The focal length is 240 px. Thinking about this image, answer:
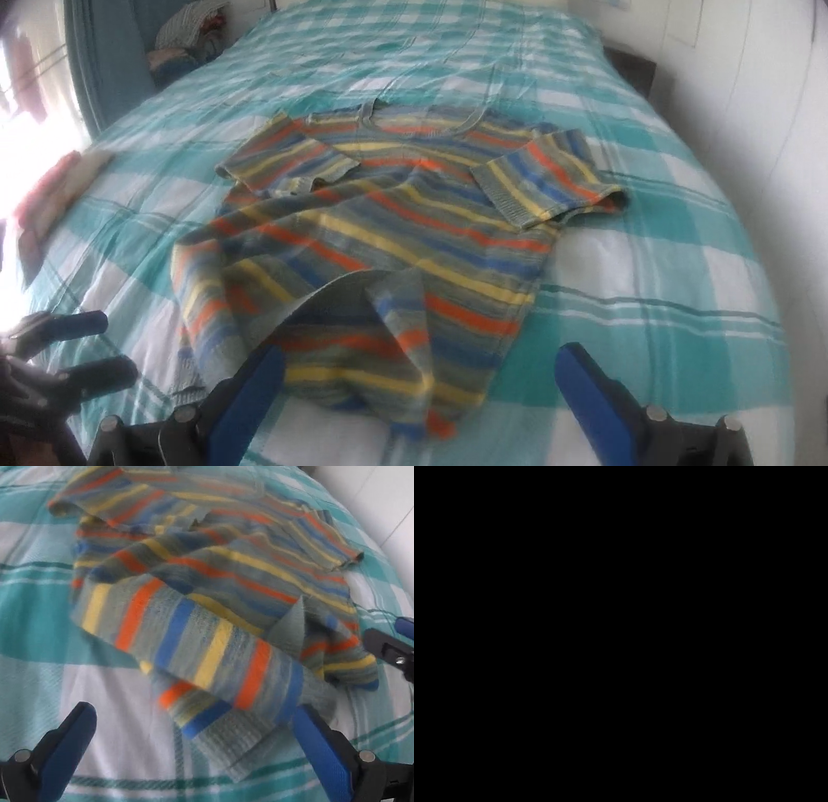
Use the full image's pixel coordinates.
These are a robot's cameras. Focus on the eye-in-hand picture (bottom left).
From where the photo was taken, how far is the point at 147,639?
142 mm

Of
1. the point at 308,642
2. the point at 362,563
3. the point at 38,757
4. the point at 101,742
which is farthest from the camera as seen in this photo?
the point at 362,563

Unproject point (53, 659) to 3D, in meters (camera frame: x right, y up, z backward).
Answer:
(-0.103, -0.017, -0.137)

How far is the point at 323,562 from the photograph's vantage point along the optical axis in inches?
12.01

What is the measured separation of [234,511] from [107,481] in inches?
6.92

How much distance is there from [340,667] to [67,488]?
1.196 feet

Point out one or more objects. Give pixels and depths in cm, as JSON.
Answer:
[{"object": "small striped sweater", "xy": [208, 561], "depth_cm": 22.1}]

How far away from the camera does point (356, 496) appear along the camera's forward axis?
3.582 feet

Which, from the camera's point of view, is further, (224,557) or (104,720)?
(224,557)

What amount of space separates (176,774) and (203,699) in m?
0.050

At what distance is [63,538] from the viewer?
0.194 m

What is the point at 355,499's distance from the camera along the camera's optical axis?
1108 millimetres

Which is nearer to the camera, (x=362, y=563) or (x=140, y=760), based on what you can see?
(x=140, y=760)

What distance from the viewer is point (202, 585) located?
204mm

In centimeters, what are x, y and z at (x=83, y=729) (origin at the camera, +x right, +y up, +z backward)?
(-5.4, -4.2, -9.0)

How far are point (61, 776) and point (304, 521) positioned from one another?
431 mm

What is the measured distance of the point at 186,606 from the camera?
14.5 cm

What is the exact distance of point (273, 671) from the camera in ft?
0.447
